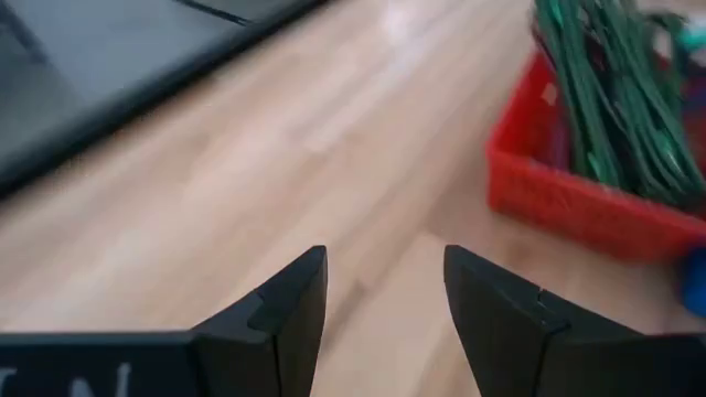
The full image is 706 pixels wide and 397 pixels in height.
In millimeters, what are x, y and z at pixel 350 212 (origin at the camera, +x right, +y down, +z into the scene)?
(-4, 7, 250)

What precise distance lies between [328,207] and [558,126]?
0.16m

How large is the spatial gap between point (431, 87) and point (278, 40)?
0.19 metres

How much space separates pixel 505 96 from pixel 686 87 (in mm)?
128

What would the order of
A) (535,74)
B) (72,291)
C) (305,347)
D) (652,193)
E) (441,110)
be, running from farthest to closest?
(441,110) → (535,74) → (72,291) → (652,193) → (305,347)

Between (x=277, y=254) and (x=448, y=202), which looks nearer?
(x=277, y=254)

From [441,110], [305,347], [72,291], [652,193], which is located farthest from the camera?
[441,110]

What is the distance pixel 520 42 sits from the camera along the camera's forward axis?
38.4 cm

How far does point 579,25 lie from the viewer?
0.726 ft

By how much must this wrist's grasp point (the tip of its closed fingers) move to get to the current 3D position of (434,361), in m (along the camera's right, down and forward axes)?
(0.031, 0.065, 0.077)

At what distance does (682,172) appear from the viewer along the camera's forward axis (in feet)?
0.59

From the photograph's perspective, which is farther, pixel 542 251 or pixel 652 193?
pixel 542 251

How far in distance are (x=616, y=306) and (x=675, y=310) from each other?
0.03 metres

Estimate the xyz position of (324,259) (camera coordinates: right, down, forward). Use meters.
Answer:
(-0.008, 0.016, 0.096)

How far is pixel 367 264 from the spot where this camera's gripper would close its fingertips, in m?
0.12

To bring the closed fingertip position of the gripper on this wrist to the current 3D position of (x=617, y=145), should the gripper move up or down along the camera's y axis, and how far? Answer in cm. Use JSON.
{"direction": "up", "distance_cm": 5.1}

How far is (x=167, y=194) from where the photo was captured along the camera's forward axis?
26.7 cm

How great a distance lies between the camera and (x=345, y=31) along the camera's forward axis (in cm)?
41.5

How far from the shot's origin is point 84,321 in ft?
0.68

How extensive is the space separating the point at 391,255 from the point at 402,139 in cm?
11.0

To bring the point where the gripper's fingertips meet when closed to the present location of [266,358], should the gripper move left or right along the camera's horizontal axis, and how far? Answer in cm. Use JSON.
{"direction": "left", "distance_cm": 2.4}

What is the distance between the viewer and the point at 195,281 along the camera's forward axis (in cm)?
22.1

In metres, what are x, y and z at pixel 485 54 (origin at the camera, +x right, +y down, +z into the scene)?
(0.136, -0.154, 0.371)

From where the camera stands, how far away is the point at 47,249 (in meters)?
0.24

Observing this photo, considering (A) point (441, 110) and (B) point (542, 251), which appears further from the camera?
(A) point (441, 110)

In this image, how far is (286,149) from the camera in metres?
0.29

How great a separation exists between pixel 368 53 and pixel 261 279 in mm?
272
